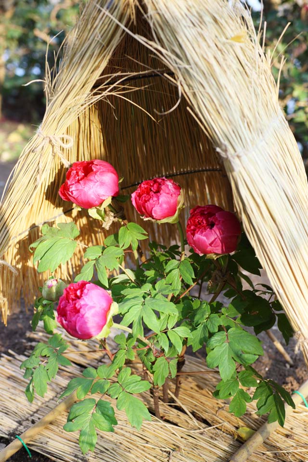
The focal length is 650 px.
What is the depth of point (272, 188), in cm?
99.5
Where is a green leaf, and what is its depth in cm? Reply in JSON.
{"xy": [55, 253], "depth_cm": 112.1}
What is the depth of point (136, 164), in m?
1.37
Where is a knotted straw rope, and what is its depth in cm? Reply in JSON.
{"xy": [56, 145], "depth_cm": 113.6}
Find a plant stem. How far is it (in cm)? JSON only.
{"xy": [179, 370], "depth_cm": 131.3}
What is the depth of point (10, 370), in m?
1.46
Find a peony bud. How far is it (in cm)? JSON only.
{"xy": [86, 310], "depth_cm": 96.4}
